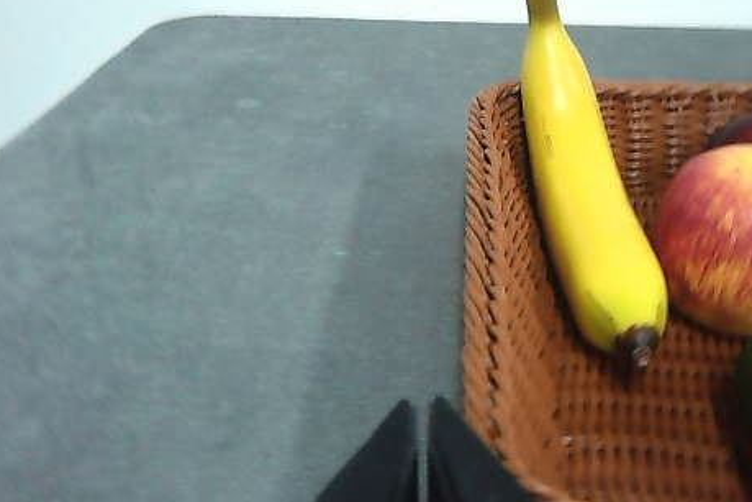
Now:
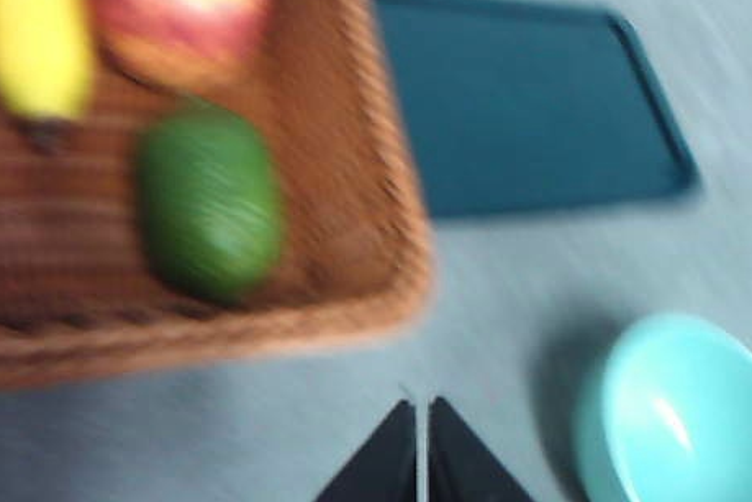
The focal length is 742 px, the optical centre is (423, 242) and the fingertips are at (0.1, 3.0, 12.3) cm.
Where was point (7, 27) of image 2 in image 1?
[592, 261]
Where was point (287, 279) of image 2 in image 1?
out of view
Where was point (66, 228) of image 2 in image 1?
[657, 467]
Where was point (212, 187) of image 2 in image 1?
out of view
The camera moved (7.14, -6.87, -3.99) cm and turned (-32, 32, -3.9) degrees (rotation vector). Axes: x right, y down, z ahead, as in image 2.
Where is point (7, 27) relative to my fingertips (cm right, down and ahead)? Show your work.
In image 1: (592, 261)
Lens distortion: small
Corrected for the turn = (592, 261) rotated by (32, -32, 3.9) degrees = (160, -218)
Disparity in y = -218 - 27 = -245 px
Pixels from centre = -218 - 242 = -460 px
Depth = (focal length · move down - pixels from centre · move ahead) / disparity = (742 · (-6.87) - (-460) · (-3.99)) / (-245) = (-5097.54 - 1835.4) / (-245) = -6932.94 / (-245) = 28.3 cm
Right of the camera ≈ -15.7 cm
Down from the camera ≈ -8.1 cm
Offset = (right, down, depth) - fingertips = (-15.7, -8.1, 28.3) - (0.1, 3.0, 12.3) = (-15.8, -11.1, 16.0) cm
Between the fingers? no
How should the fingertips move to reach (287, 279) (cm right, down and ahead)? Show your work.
In image 1: out of view, so can't triangulate
Depth ≈ 33.5 cm
Right of the camera = (x - centre x) · depth / focal length = (287 - 423) · 33.5 / 742 = -6.1 cm
Down from the camera = (y - centre y) · depth / focal length = (279 - 242) · 33.5 / 742 = 1.7 cm
Offset = (right, down, depth) - fingertips = (-6.1, 1.7, 33.5) - (0.1, 3.0, 12.3) = (-6.2, -1.3, 21.2) cm
Between the fingers? no
